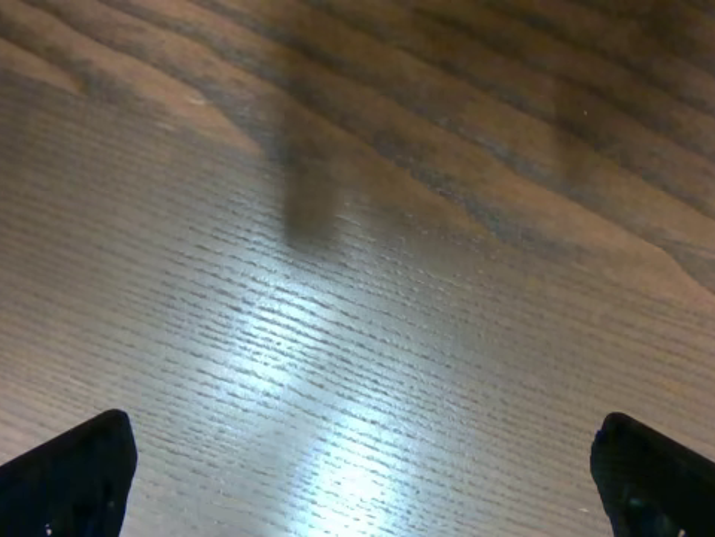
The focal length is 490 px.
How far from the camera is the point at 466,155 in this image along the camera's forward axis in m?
0.146

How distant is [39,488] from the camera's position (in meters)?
0.074

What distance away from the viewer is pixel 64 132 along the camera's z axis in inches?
5.94

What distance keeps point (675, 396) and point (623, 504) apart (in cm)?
10.0

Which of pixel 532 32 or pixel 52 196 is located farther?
pixel 52 196

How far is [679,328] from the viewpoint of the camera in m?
0.156

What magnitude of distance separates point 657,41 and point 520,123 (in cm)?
4.3

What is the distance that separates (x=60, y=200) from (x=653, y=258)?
19.1cm

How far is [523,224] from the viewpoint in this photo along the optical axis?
0.150m

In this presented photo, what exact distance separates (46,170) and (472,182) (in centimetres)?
13.5

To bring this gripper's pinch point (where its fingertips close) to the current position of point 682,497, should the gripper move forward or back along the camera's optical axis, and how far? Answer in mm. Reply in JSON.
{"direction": "back", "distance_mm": 26}

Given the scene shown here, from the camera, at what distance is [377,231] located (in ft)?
0.504

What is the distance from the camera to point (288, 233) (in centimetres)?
15.6

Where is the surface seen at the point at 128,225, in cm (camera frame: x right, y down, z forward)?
(-7.5, -1.4, 15.8)

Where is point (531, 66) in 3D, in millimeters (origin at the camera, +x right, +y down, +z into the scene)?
(50, -58, 138)

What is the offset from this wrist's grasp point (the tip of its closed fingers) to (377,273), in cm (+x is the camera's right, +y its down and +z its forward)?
(0.7, -3.2, 6.2)

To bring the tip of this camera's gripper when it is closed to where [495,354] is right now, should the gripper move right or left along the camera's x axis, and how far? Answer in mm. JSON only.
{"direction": "right", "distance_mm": 47}

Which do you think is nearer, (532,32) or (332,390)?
(532,32)

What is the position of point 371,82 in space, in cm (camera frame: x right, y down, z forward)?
(0.4, -5.4, 14.2)

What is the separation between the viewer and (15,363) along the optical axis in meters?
0.175

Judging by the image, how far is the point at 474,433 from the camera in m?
0.171

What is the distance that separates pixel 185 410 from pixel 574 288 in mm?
141

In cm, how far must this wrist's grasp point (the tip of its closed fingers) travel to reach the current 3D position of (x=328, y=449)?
8.8

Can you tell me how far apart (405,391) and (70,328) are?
0.120 meters
